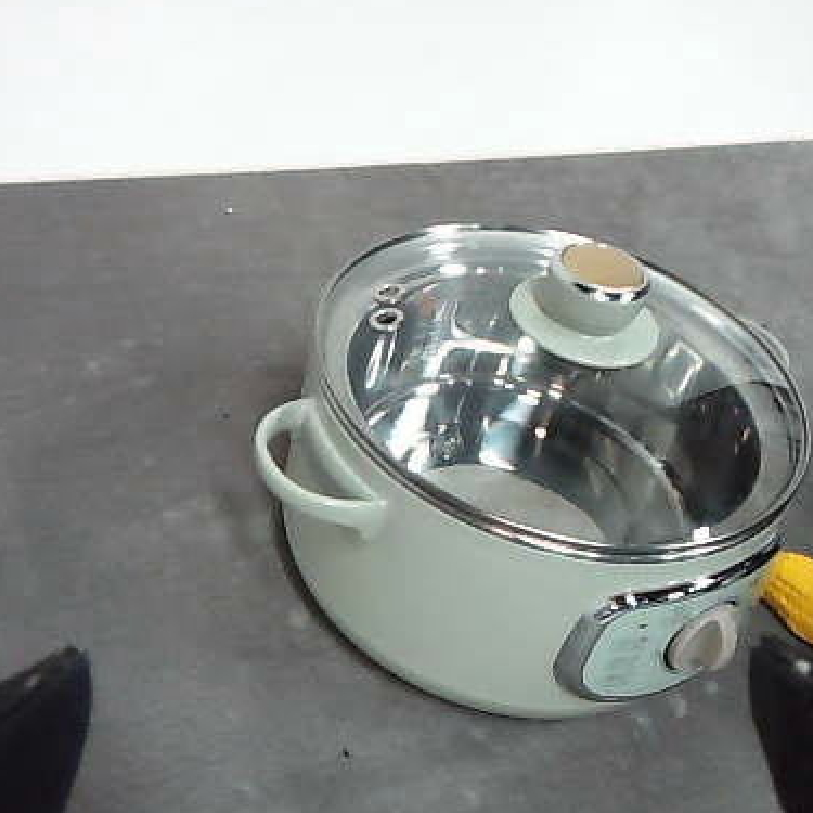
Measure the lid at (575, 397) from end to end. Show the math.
Physical size ≈ 23.5 cm
Edges: (318, 312), (802, 473)
Size in pixels = √((802 − 318)² + (473 − 312)²) = 510 px
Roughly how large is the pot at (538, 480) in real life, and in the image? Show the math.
Physical size ≈ 21.7 cm
Edges: (308, 368), (759, 581)
Size in pixels = √((759 − 308)² + (581 − 368)²) = 499 px
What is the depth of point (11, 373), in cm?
59.3
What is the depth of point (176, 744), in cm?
44.2
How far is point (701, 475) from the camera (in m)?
0.531
